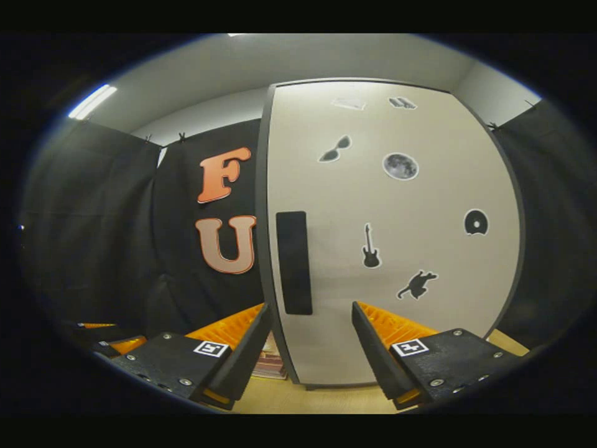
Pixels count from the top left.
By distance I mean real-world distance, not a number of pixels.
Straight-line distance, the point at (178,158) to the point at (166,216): 33.7 cm.
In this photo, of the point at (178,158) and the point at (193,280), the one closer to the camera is the point at (193,280).
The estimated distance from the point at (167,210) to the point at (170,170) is 23.4 cm.
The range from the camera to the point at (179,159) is 72.8 cm.
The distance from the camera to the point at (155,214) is 71.2 cm.
